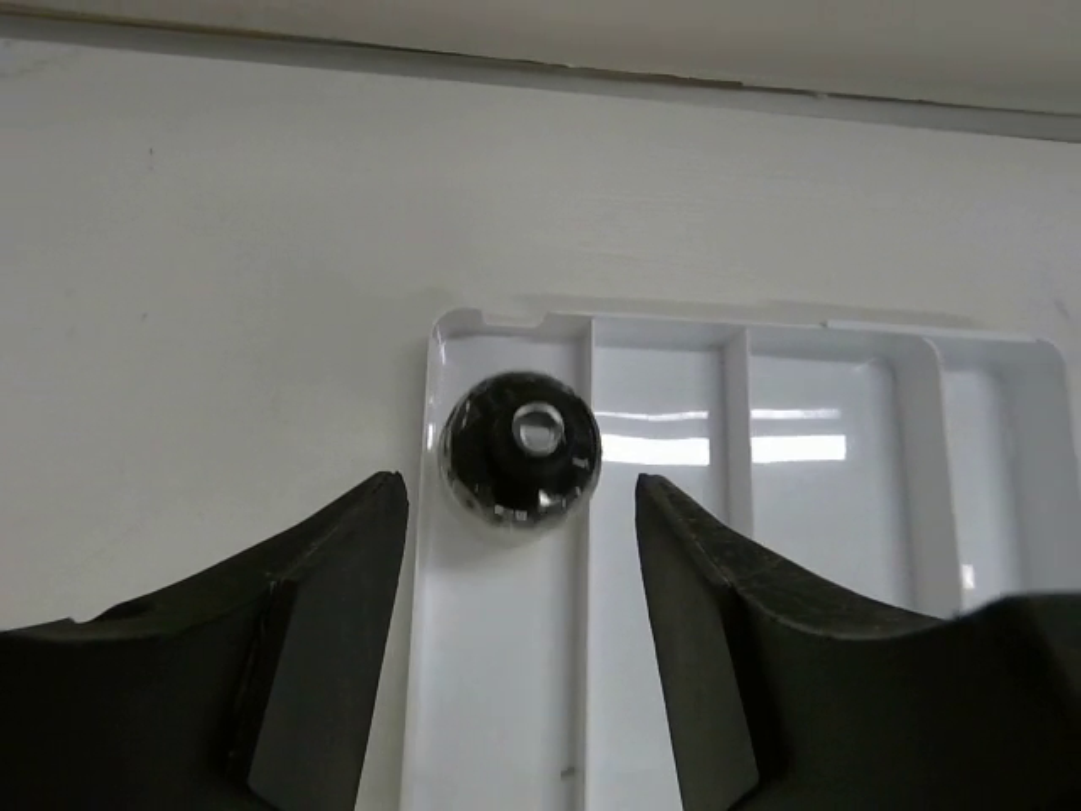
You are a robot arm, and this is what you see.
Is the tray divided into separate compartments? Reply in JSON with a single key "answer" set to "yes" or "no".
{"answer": "yes"}
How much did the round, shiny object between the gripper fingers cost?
I can't tell its price from the photo.
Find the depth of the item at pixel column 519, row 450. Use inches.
8.8 inches
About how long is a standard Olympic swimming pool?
A standard Olympic swimming pool is 50 metres long.
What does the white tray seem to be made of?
It seems to be made of smooth, glossy plastic.
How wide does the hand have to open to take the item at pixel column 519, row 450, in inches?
2.2 inches
